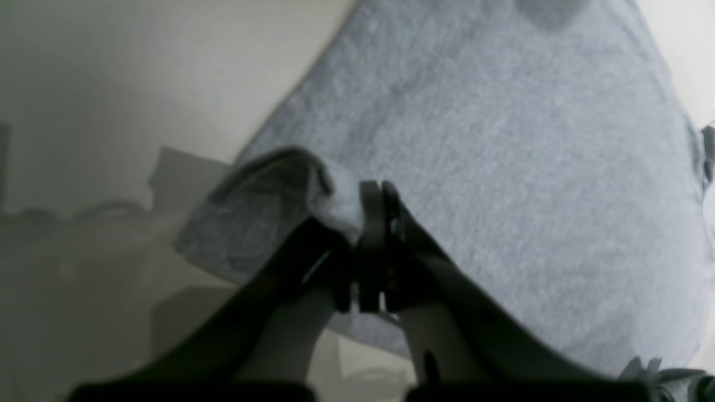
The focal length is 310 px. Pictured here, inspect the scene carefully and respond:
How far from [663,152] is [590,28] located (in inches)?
6.29

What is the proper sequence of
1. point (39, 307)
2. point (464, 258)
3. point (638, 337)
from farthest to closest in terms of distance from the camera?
point (638, 337), point (464, 258), point (39, 307)

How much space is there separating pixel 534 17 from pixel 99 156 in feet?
0.883

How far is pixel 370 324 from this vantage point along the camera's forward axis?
0.173m

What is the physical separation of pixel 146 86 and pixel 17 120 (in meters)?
0.044

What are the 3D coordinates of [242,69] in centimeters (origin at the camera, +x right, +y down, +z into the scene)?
(-5.2, -5.9, 14.0)

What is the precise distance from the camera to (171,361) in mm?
52

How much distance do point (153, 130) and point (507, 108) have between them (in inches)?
8.08

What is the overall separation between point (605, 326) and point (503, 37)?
0.265m

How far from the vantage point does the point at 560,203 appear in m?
0.238

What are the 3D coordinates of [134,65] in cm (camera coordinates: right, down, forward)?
(-8.9, -5.4, 12.4)

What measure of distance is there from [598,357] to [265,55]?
1.158 feet

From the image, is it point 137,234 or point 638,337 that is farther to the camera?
point 638,337

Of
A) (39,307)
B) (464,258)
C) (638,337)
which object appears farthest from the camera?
(638,337)

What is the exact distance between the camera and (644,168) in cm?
28.4

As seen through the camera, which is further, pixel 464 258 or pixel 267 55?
pixel 464 258

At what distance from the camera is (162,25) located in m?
0.127

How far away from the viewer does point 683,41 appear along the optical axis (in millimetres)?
306

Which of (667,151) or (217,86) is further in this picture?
(667,151)

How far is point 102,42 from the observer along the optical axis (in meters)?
0.119

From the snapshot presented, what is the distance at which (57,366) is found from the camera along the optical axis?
0.118m

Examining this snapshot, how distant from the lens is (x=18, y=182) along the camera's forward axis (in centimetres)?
11.2

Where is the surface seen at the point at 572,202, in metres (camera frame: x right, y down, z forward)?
(0.174, 0.001, 0.244)
